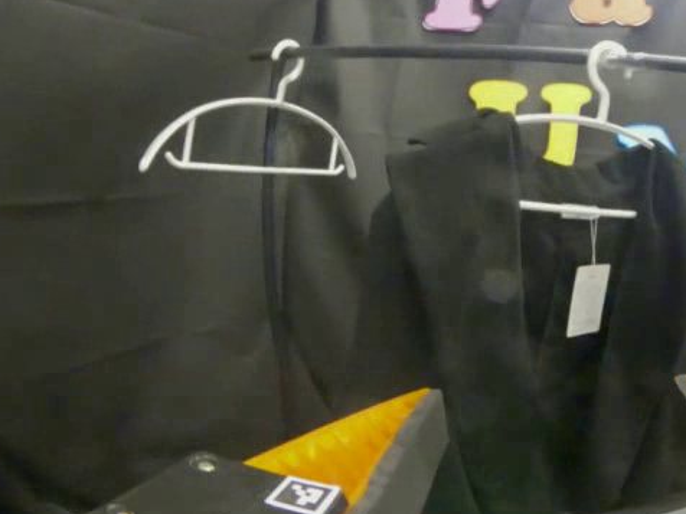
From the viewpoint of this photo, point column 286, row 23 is 1.20 m away.
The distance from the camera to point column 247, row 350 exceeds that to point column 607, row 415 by 0.82 m.
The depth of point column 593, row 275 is 0.44 m.
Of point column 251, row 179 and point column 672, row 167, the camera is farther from point column 251, row 179.
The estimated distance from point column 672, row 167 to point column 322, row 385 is 1.26 m.
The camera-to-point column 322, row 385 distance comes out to 1.42 m.
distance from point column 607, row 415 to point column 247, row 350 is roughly 0.99 m
